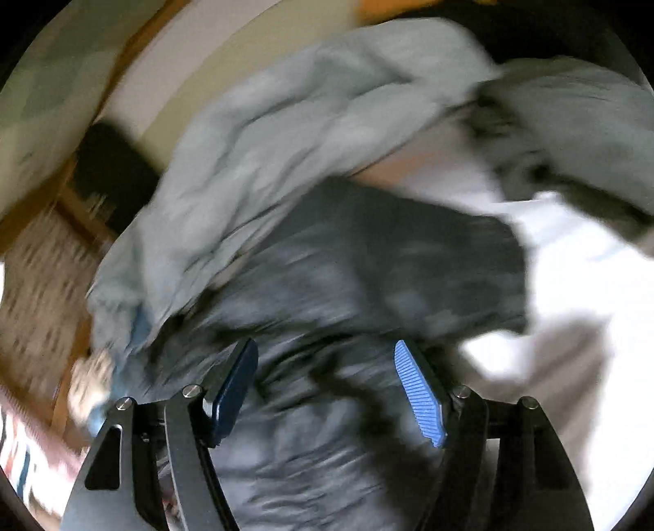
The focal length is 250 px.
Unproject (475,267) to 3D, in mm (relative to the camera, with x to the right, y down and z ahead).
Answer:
(113, -6, 166)

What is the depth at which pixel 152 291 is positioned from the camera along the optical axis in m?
0.639

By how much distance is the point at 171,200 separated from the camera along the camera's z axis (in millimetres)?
549

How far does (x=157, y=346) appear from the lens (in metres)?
0.399

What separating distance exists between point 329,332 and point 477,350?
11.7 cm

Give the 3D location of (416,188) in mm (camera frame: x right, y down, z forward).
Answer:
(112, -108, 284)

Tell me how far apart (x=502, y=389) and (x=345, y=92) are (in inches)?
24.86

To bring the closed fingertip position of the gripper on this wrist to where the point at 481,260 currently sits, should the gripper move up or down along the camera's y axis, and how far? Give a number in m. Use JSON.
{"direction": "up", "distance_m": 0.048}

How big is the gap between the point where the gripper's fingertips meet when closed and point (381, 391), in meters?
0.067

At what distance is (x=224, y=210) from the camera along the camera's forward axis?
0.456 meters

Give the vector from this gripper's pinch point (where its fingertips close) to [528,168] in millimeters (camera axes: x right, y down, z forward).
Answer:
(173, -128, 19)

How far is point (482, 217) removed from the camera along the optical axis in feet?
0.623

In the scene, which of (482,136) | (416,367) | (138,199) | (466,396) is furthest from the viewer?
(138,199)

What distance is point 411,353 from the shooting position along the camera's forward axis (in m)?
0.101

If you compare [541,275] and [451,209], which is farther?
[451,209]

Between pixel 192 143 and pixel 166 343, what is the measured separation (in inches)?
18.07

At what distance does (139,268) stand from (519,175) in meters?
0.941

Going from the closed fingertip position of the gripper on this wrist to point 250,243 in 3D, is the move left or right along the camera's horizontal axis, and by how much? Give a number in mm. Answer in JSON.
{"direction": "left", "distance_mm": 159}

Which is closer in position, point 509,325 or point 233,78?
point 509,325

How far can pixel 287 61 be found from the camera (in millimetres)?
411

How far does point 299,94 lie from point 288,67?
0.244 ft

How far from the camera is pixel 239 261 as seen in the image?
0.518 meters

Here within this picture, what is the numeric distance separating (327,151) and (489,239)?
29.9 cm

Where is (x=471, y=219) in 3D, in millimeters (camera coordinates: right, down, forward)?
(131, -51, 195)

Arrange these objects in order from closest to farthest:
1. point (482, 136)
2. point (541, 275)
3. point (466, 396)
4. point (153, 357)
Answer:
point (466, 396) → point (541, 275) → point (482, 136) → point (153, 357)

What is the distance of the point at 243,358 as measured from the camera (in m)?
0.098
